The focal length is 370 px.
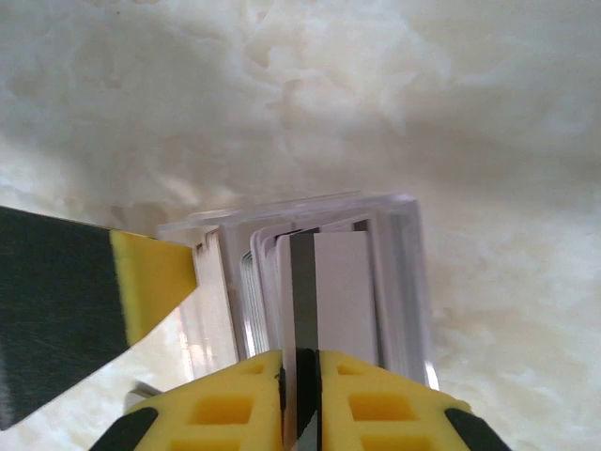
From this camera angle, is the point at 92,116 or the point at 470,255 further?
the point at 92,116

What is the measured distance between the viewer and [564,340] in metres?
0.146

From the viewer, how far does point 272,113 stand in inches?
6.78

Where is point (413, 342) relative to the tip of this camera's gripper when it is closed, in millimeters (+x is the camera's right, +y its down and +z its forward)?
(46, 11, 58)

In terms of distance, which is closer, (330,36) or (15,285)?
(15,285)

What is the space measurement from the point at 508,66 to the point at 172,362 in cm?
21.7

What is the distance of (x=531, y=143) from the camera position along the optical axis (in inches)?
5.55

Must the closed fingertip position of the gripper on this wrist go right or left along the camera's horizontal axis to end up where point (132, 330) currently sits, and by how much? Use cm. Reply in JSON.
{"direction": "left", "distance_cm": 5.0}

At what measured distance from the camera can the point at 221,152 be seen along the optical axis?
183 mm

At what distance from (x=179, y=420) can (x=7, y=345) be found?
0.211 ft

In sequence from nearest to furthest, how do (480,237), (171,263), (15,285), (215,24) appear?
(15,285) → (171,263) → (480,237) → (215,24)

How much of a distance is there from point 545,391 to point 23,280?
0.619ft

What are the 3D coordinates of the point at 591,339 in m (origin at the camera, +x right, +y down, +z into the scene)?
(0.114, 0.043, 0.143)

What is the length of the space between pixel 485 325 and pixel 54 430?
0.281 metres

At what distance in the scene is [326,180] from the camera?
0.552 feet

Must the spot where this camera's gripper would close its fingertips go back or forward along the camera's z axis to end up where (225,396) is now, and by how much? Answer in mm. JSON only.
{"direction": "back", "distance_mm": 23}

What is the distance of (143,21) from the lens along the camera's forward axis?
0.188 meters

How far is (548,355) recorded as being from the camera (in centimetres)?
14.8

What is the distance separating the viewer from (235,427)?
0.059m

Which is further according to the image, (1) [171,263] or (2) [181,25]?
(2) [181,25]

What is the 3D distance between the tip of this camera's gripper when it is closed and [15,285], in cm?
7.7

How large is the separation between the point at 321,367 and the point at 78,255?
0.241ft

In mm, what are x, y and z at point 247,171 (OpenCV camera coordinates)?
(-26, -28, 180)

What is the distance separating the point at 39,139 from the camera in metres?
0.221

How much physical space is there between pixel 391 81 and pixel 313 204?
6.2 centimetres

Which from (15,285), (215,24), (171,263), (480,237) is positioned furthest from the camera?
(215,24)

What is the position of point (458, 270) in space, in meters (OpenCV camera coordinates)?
(0.067, 0.017, 0.155)
